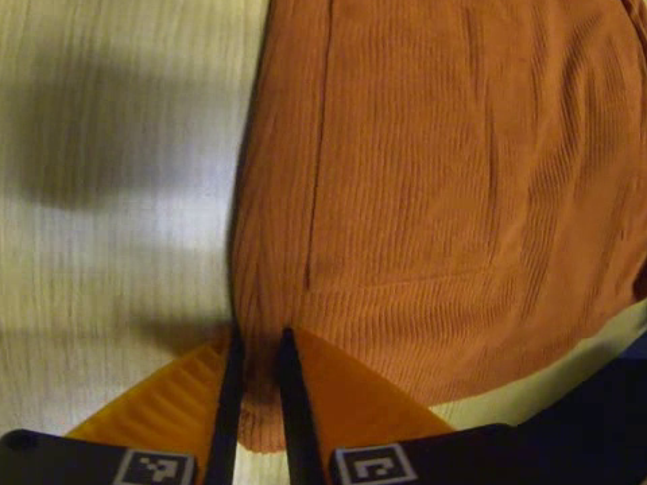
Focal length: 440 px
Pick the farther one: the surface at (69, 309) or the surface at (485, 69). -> the surface at (485, 69)
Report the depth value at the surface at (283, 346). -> 5.8 inches
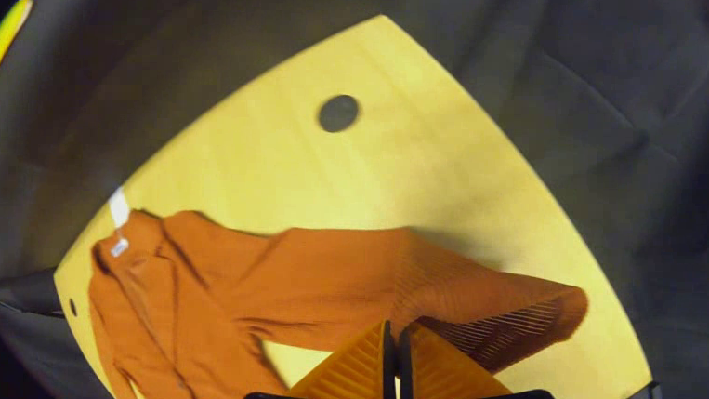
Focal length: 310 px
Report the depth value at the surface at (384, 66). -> 13.9 inches
